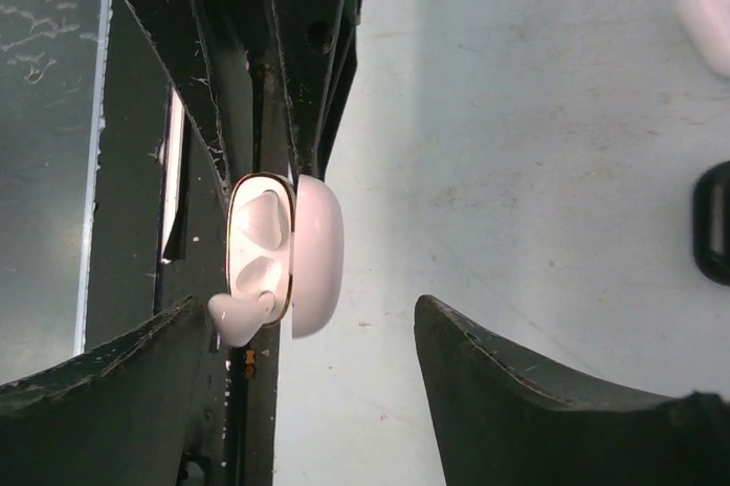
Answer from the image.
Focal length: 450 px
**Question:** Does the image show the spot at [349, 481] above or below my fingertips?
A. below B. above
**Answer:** A.

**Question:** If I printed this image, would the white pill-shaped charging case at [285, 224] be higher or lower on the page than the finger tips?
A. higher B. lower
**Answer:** A.

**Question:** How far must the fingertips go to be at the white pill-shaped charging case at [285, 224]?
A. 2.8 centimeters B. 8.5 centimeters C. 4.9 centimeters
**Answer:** A.

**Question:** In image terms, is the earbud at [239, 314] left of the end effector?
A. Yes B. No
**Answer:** A.

